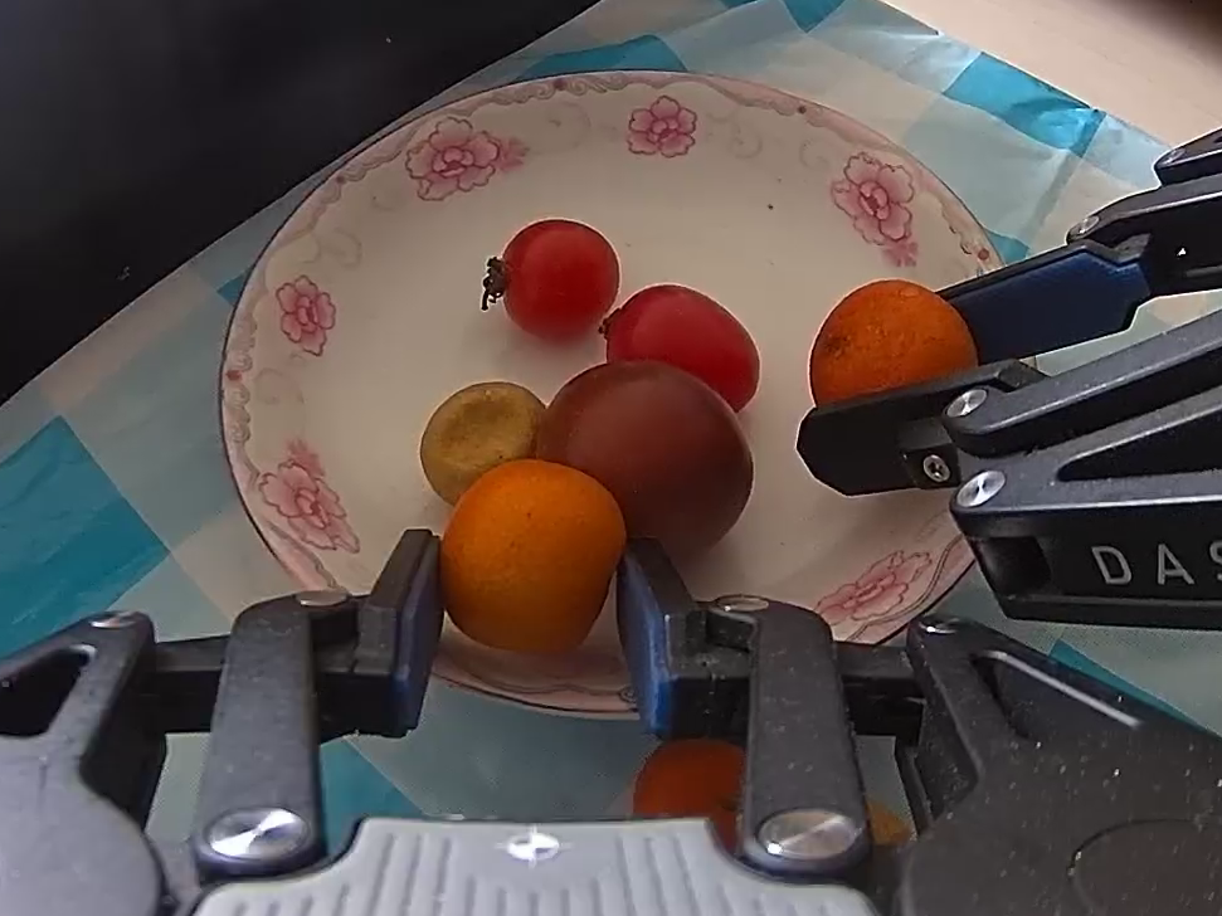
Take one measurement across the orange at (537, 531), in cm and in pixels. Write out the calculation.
True span ≈ 3.2 cm
Opposite edges: (495, 650), (561, 464)
Span in the image = sqrt((561 - 495)^2 + (650 - 464)^2) = 197 px
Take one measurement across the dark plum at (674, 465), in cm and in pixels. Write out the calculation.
True span ≈ 4.3 cm
Opposite edges: (571, 380), (738, 518)
Span in the image = sqrt((738 - 571)^2 + (518 - 380)^2) = 217 px
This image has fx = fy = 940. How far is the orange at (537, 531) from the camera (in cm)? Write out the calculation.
Depth = focal length * true span / span in the image = 940 * 3.2 / 197 = 15.3 cm
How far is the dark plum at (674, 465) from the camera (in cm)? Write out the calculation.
Depth = focal length * true span / span in the image = 940 * 4.3 / 217 = 18.6 cm
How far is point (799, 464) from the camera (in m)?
0.206
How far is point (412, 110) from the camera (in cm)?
30.1
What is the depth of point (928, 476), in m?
0.145
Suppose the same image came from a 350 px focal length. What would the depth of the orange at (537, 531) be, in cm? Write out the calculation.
Depth = focal length * true span / span in the image = 350 * 3.2 / 197 = 5.7 cm
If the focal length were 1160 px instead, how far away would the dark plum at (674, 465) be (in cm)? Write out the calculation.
Depth = focal length * true span / span in the image = 1160 * 4.3 / 217 = 23.0 cm
